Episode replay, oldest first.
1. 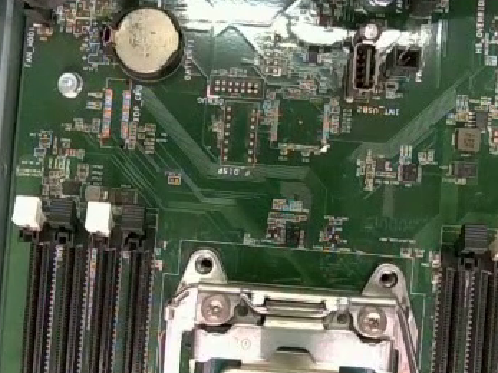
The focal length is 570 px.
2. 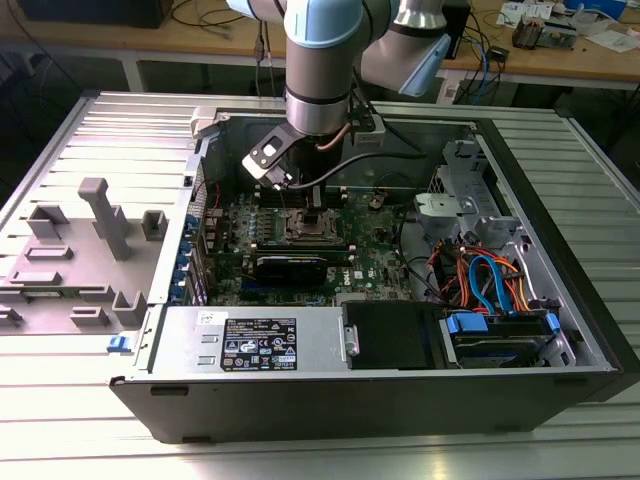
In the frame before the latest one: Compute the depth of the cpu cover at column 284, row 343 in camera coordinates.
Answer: 167 mm
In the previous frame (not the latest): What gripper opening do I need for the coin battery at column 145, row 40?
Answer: 23 mm
